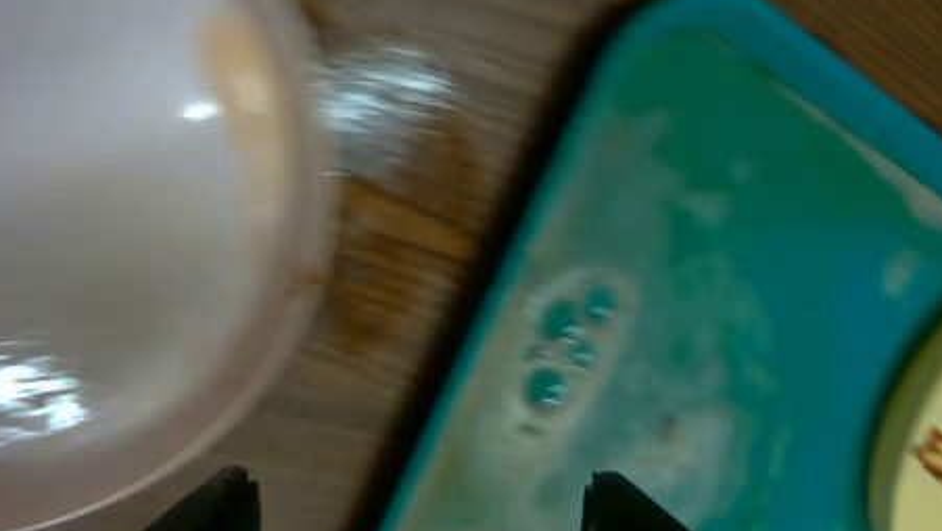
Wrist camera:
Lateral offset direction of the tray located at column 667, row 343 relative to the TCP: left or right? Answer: From what I can see, right.
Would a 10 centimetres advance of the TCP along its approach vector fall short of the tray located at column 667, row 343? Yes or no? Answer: Yes
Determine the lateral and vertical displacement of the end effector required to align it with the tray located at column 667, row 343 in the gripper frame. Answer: You'd move 9.6 centimetres to the right and 7.1 centimetres down.
